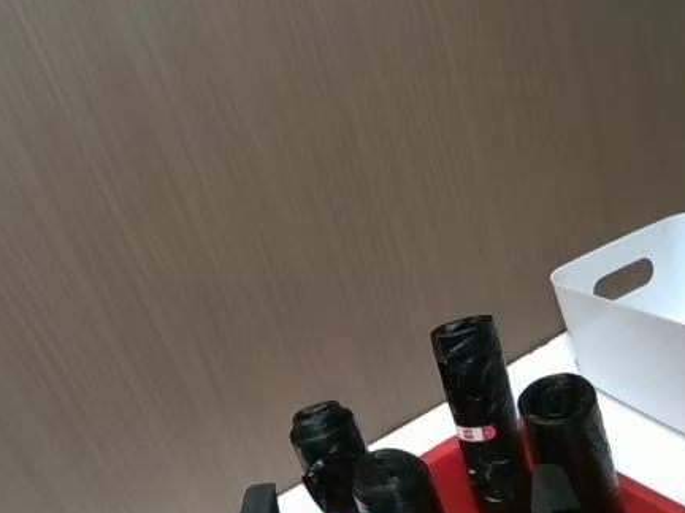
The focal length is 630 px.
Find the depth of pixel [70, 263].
49.7 cm
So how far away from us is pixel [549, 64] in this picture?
64.6 cm
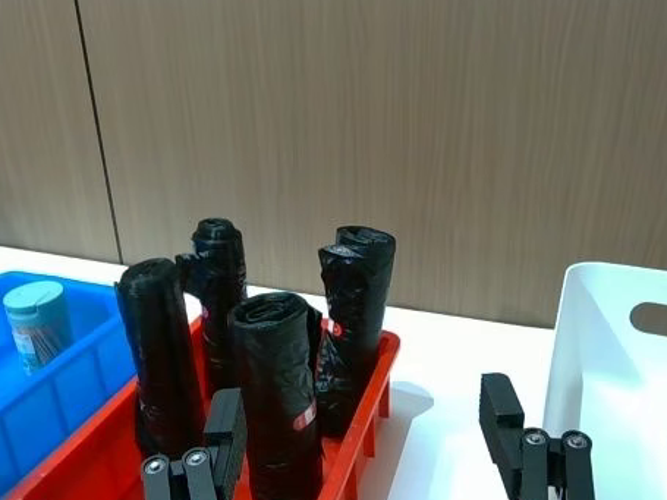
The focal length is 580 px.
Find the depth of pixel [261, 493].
36.5 cm
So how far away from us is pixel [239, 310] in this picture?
33.0 cm
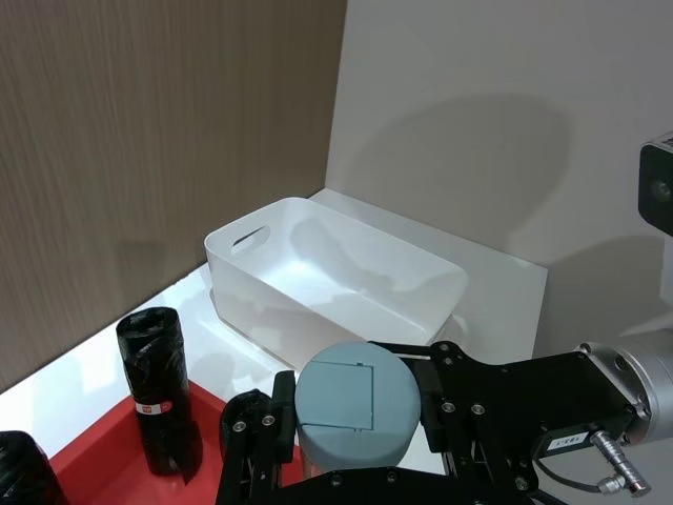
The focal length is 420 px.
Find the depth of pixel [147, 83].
44.8 cm
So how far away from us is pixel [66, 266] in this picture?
44.0 cm
